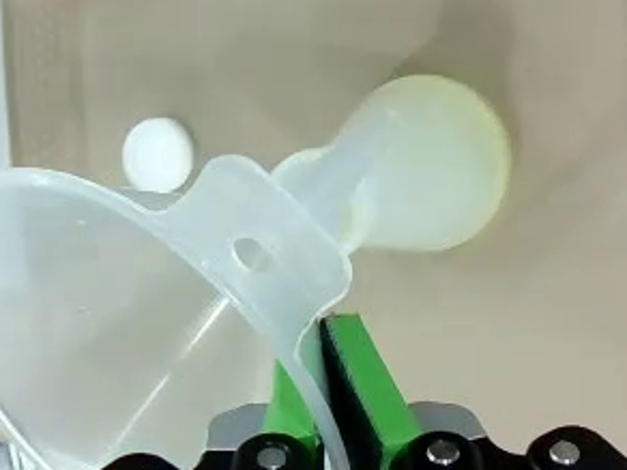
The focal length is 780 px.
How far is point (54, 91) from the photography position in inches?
23.22

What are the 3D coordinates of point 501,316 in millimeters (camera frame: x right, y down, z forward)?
(115, 51, 470)

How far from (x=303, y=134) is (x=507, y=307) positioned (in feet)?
0.558

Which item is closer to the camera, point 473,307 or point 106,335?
point 106,335

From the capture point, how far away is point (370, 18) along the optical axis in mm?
468

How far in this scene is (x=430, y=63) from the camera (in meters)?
0.460

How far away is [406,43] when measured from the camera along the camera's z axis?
46.2 centimetres

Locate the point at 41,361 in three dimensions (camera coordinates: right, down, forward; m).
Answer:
(-0.070, 0.034, 0.195)

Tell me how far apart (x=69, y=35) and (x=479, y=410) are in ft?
1.333

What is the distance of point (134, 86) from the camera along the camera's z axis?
55.5cm

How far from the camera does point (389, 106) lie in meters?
0.460

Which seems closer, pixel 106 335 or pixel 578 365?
pixel 106 335

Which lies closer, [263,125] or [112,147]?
[263,125]

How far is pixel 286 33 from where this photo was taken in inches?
19.48

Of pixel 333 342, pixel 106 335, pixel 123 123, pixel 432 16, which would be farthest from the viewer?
pixel 123 123

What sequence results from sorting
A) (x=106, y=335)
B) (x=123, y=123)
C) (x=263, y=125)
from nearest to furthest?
(x=106, y=335), (x=263, y=125), (x=123, y=123)

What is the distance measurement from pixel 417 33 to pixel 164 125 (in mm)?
193

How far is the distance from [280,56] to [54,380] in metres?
0.343

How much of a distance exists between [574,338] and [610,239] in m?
0.064

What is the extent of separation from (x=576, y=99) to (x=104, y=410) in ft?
1.072

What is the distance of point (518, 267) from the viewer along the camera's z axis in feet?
1.508

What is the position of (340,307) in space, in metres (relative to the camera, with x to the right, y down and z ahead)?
(0.018, 0.048, 0.513)

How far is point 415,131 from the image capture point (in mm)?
455
